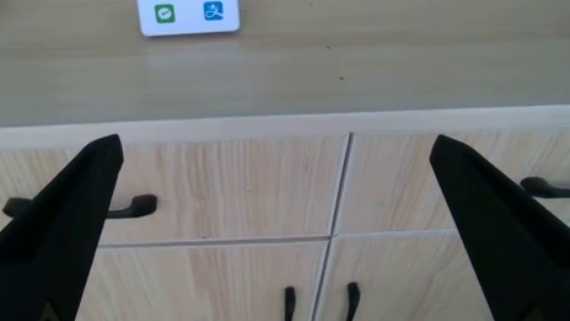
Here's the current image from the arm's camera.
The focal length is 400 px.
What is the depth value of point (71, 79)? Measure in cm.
32.3 cm
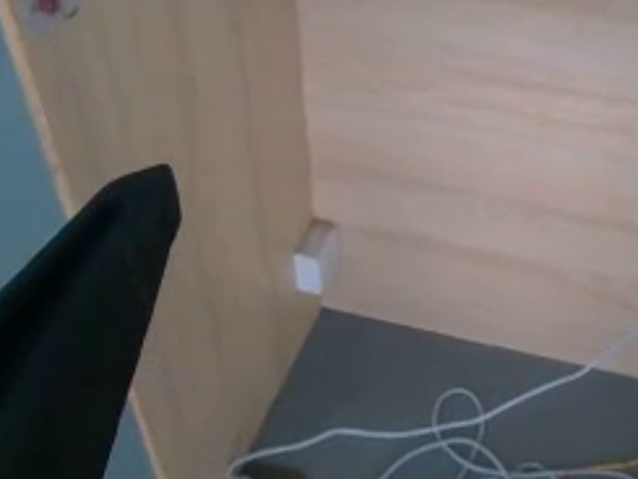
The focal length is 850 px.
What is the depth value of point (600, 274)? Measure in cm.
115.1 cm
